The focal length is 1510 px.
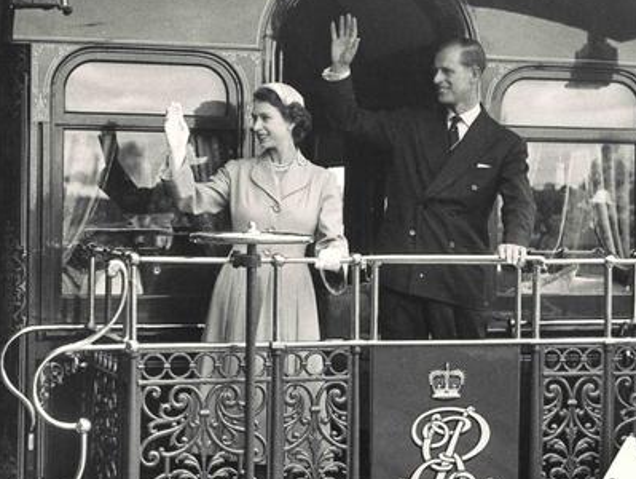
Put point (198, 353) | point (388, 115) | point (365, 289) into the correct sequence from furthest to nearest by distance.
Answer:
point (365, 289) > point (388, 115) > point (198, 353)

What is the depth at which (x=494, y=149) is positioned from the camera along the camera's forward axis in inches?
234

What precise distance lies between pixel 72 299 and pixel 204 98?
3.09 ft

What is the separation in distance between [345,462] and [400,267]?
102 cm

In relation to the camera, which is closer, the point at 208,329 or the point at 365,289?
the point at 208,329

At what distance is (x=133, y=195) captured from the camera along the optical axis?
595cm

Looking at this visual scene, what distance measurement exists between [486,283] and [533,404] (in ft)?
3.89

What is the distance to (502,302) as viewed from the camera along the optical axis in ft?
21.6

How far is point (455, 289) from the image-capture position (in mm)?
5909

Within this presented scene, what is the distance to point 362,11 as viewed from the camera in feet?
22.9

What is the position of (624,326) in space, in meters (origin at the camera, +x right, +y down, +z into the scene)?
(1.32, 0.37, 6.51)

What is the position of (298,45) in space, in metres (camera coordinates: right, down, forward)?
(-0.10, -0.97, 7.58)

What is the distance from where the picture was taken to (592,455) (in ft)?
17.7

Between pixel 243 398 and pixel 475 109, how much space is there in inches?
63.0

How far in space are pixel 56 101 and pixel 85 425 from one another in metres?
1.48

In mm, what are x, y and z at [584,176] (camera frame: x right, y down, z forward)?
(1167, -276, 6618)

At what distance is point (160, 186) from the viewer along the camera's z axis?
5974mm

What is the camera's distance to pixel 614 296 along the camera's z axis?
6.65 meters

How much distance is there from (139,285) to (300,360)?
3.42ft

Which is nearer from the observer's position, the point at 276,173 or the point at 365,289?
the point at 276,173

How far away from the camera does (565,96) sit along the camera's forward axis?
21.4 ft

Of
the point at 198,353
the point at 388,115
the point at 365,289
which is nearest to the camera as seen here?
the point at 198,353

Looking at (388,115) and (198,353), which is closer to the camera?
(198,353)
